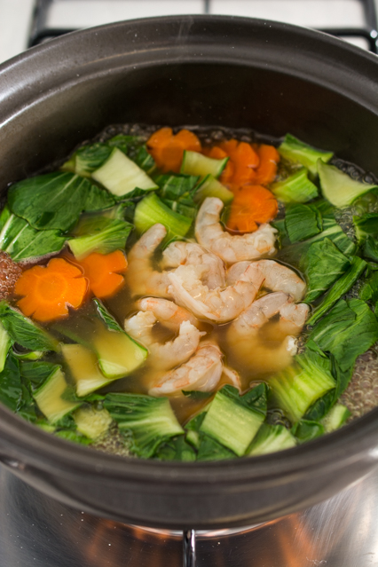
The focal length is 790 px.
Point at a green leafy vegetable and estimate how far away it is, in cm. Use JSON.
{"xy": [50, 200], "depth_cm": 44.6}
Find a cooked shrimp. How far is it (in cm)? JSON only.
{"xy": [208, 297], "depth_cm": 39.4}
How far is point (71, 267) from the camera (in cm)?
42.2
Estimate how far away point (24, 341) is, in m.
0.396
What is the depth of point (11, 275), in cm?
42.2
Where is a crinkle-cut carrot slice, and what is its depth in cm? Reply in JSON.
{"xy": [51, 289], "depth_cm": 41.3}
